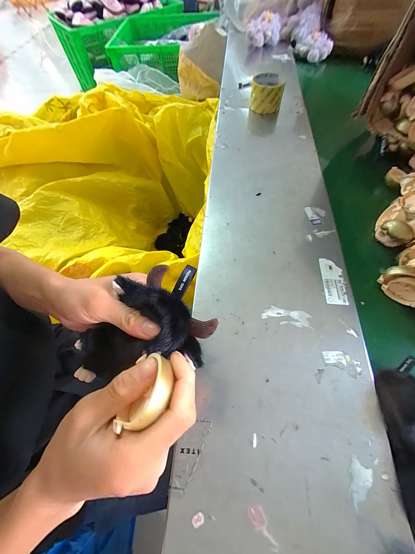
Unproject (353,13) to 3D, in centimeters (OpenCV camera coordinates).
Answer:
(47.6, -85.8, 67.7)

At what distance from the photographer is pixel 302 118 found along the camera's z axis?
1.722 feet

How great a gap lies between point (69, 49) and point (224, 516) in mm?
2600

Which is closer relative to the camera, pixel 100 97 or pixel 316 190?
pixel 316 190

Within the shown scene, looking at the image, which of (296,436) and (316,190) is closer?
(296,436)

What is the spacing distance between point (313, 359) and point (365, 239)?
0.272 m

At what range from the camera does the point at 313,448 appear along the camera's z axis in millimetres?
232

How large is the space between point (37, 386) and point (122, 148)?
807 millimetres

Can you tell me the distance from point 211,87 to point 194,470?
114.5 centimetres

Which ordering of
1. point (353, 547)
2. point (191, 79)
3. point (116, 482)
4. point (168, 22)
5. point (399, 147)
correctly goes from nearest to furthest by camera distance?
point (116, 482), point (353, 547), point (399, 147), point (191, 79), point (168, 22)

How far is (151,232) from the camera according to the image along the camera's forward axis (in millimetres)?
918

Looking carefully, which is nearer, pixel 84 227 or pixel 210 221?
pixel 210 221

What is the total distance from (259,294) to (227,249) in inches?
3.85

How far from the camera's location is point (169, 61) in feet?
3.971

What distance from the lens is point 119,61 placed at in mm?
1279

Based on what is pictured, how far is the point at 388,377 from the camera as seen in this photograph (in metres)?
0.262

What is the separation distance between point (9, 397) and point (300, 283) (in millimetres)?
415

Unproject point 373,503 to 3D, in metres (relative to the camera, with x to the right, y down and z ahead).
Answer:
(0.168, 0.229, 0.210)

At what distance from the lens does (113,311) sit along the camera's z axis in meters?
0.181

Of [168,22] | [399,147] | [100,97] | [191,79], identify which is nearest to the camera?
[399,147]

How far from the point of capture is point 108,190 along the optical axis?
0.744 m

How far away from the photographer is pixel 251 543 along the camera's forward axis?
7.85 inches

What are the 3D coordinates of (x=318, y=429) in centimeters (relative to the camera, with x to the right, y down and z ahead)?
(12.8, 17.6, 23.9)
